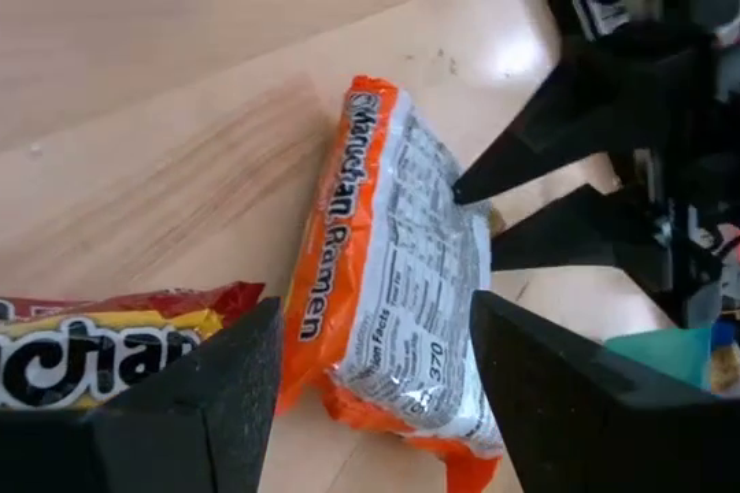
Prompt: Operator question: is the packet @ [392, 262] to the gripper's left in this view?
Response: No

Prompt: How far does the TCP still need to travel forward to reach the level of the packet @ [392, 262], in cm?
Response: 4.3 cm

